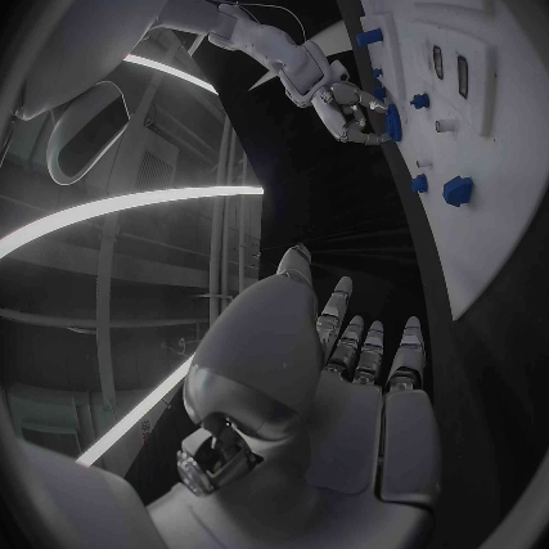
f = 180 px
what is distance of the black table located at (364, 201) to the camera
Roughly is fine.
Its depth is about 1.1 m.

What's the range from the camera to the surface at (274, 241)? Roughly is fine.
It's roughly 1.5 m from the lens.

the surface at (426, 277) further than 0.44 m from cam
No

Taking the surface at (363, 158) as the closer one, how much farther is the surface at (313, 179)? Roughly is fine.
I'd say 0.3 m.

